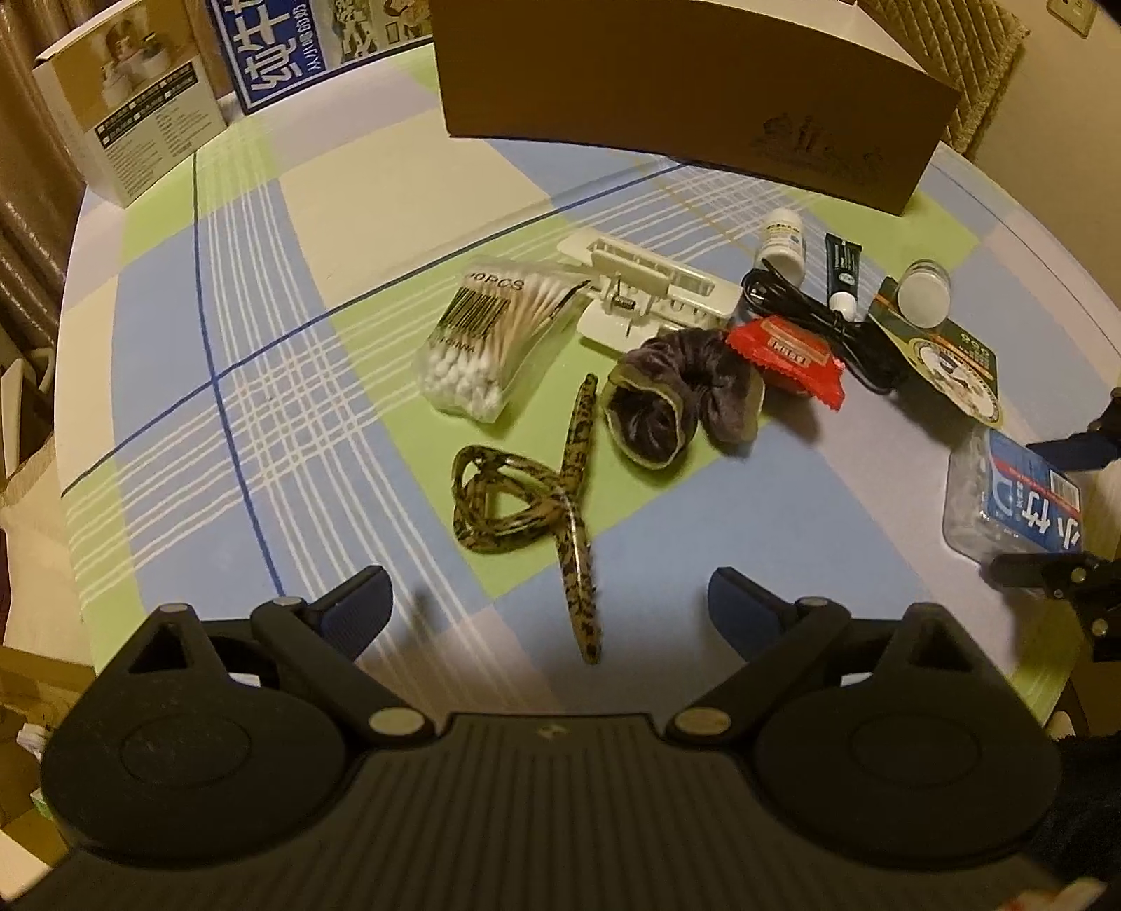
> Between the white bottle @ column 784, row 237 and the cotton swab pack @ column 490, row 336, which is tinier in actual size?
The white bottle
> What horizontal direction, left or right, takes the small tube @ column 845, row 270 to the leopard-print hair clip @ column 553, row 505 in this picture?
Left
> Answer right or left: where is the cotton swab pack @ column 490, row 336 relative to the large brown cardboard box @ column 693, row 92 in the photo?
Left
